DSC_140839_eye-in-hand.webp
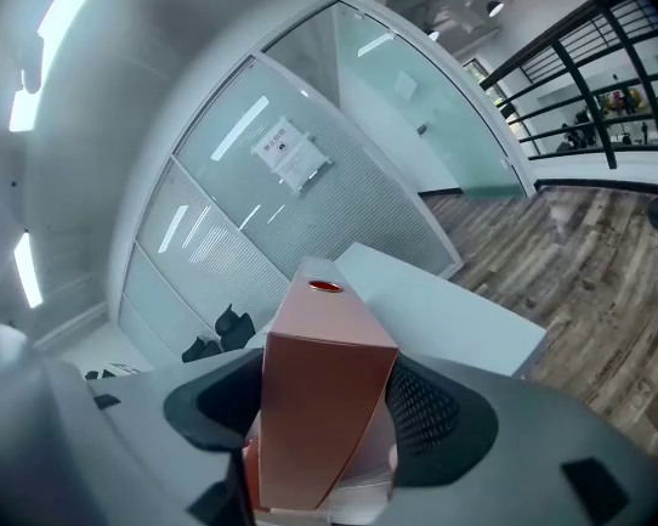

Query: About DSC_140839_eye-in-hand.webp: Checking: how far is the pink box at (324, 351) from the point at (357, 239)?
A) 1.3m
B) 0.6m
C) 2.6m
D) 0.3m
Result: A)
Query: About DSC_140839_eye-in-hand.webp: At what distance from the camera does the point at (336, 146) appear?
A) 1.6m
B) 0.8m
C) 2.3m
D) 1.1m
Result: D)
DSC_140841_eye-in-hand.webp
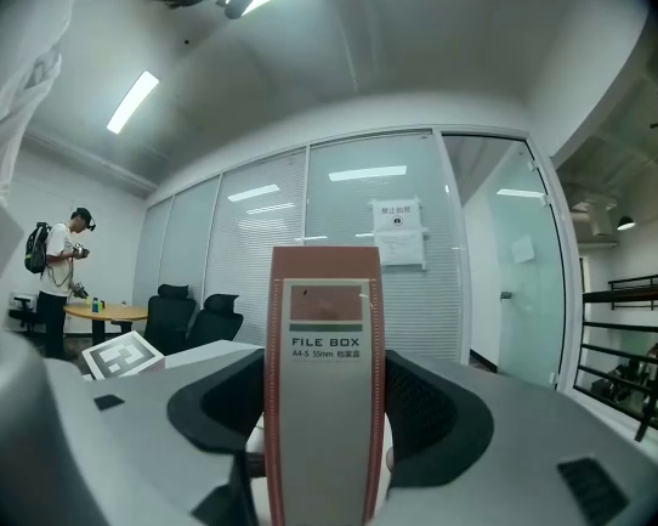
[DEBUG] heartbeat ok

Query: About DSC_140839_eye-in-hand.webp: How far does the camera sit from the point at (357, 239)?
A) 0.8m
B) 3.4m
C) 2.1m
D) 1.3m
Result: D)
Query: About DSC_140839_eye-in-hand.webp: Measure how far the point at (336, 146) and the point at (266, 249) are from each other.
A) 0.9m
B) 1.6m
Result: A)
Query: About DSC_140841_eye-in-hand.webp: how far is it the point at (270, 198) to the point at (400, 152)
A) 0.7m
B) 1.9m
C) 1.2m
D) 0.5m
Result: C)
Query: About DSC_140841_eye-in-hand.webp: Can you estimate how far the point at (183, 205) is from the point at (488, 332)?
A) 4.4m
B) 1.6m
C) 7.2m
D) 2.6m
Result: A)
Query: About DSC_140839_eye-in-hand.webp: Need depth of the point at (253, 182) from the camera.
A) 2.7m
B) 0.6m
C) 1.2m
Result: C)
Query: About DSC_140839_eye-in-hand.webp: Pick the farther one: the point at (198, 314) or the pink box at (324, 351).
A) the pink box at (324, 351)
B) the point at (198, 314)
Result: B)
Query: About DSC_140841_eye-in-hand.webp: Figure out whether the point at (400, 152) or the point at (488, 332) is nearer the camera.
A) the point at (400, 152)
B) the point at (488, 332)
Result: A)
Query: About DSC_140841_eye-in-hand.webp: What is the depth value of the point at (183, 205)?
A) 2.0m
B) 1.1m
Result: A)
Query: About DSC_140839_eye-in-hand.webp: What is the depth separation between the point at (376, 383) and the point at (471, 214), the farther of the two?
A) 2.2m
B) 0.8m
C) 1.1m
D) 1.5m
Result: D)
